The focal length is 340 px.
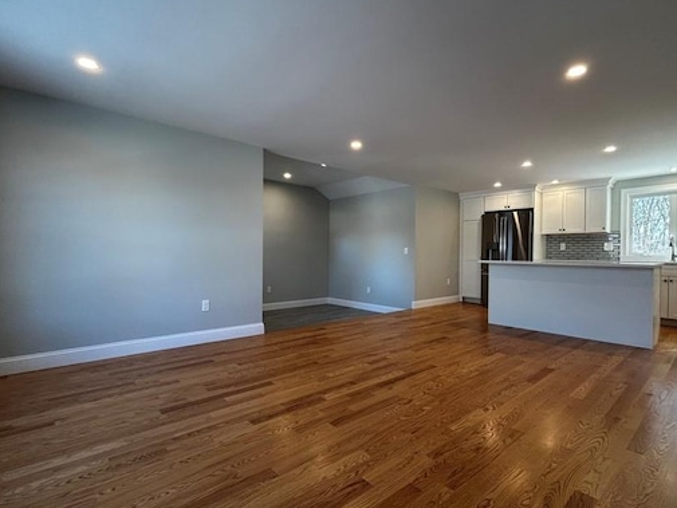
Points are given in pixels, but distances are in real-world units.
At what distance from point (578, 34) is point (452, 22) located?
784 mm

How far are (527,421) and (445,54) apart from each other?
7.94 feet

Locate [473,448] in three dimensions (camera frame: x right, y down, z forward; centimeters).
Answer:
(73, 104, 174)

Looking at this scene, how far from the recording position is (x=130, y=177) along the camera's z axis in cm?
359

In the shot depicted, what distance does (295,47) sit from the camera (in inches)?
87.6

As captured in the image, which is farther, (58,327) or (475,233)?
(475,233)

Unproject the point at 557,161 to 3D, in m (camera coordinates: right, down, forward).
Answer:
(3.07, -1.29, 4.52)

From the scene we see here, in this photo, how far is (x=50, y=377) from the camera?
2.98 metres

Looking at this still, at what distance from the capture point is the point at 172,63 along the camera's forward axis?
250 cm

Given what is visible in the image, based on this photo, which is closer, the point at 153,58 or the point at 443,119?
the point at 153,58

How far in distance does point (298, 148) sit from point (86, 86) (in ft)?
6.93

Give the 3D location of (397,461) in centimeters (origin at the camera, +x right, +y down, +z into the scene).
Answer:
(30, 104, 166)

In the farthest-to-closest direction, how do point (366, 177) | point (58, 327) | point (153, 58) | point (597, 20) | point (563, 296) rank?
point (366, 177) > point (563, 296) > point (58, 327) > point (153, 58) > point (597, 20)

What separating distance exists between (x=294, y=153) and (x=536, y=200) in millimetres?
4591

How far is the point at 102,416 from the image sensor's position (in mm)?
2267

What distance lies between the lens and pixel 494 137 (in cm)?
370

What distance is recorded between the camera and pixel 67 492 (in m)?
1.55

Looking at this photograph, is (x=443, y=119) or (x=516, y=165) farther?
(x=516, y=165)

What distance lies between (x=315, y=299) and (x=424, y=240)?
2.78 meters

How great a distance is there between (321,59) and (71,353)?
134 inches

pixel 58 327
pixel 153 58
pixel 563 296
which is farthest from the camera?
pixel 563 296

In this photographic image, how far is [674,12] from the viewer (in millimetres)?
1724

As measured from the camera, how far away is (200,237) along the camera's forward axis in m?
4.00
